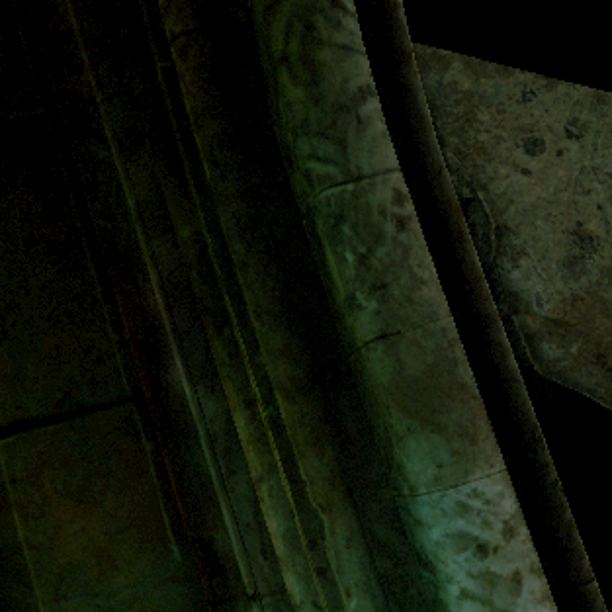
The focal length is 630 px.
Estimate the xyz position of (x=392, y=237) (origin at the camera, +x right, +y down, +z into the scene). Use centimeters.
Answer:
(13, -10, 102)

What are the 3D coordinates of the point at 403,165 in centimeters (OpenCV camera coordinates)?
(17, -24, 120)

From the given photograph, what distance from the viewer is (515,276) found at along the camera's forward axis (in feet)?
18.7

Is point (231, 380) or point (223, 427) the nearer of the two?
point (231, 380)

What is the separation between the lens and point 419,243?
40.5 inches

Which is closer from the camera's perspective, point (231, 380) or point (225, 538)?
point (231, 380)

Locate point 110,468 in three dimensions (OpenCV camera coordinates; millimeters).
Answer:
(-754, 625, 2285)

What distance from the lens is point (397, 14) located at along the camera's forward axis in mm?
1214

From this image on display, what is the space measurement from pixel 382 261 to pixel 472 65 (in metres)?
5.69

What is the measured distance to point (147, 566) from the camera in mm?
2197

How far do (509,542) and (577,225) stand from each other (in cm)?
533

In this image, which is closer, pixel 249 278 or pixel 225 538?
pixel 249 278

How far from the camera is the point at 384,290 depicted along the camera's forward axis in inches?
39.0

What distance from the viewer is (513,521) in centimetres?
92

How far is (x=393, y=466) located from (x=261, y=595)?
0.64 m

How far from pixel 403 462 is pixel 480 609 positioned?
235 millimetres

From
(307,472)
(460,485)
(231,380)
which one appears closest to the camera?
(460,485)

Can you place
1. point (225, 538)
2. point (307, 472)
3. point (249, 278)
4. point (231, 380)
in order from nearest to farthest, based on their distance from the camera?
point (307, 472), point (249, 278), point (231, 380), point (225, 538)

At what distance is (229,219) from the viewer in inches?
42.8

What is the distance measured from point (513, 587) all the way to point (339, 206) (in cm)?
63

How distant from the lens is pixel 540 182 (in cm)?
586

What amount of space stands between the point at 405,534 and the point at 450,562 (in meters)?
0.12

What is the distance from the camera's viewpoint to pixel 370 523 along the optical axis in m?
0.99
